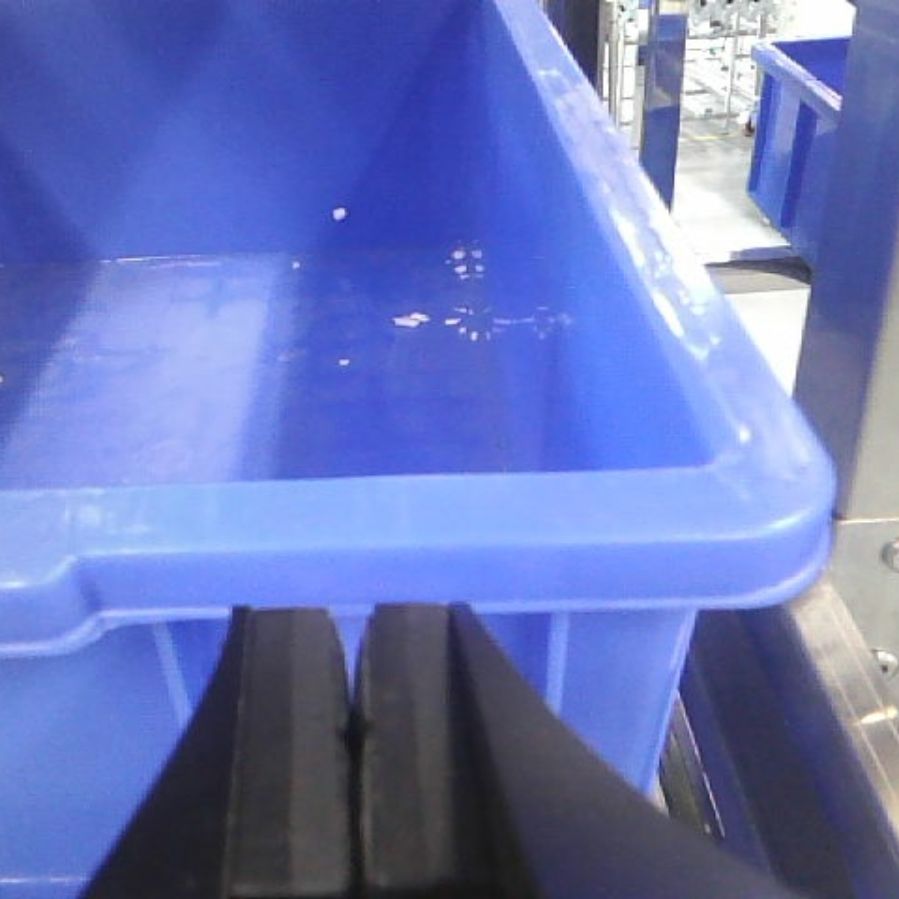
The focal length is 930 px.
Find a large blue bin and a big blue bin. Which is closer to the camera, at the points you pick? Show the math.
Large blue bin: pixel (802, 70), depth ~ 90.1 cm
Big blue bin: pixel (169, 309), depth ~ 54.4 cm
Comparison: 54.4 < 90.1
Closer to the camera: big blue bin
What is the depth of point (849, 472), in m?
0.313
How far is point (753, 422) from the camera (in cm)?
15.5
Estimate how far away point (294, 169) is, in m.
0.567
